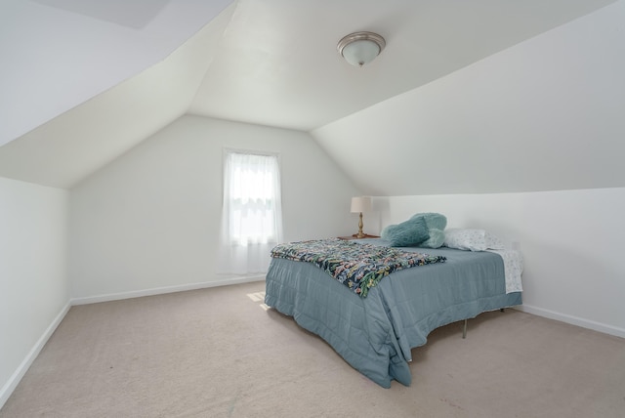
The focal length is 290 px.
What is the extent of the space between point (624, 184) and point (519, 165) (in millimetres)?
747

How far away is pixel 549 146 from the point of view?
2566mm

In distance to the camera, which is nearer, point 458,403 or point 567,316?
point 458,403

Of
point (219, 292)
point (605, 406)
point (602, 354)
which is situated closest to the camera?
point (605, 406)

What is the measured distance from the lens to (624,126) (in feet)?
6.84

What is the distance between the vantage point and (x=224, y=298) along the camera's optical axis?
138 inches

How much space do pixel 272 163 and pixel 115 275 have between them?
2442 mm

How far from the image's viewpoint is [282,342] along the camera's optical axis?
93.8 inches

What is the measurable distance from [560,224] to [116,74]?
3741 mm

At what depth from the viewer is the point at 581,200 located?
2.67m

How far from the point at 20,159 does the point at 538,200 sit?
13.7 ft

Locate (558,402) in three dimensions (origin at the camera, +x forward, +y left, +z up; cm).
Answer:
(164, -138, -109)

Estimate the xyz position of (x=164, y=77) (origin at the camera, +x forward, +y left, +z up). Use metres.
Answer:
(2.02, 1.02, 0.91)

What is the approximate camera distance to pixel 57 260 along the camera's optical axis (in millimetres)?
2736

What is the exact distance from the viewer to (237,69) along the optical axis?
2549mm

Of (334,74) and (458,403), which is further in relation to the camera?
(334,74)

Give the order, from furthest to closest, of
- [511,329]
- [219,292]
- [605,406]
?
1. [219,292]
2. [511,329]
3. [605,406]

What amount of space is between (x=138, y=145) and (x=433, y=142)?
138 inches

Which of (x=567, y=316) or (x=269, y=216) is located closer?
(x=567, y=316)

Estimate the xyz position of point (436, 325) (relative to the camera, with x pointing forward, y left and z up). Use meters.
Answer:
(2.21, -0.94, -0.88)

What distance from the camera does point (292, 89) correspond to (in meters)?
2.96

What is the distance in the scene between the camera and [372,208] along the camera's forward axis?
507 cm

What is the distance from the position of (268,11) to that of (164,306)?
3.02 metres
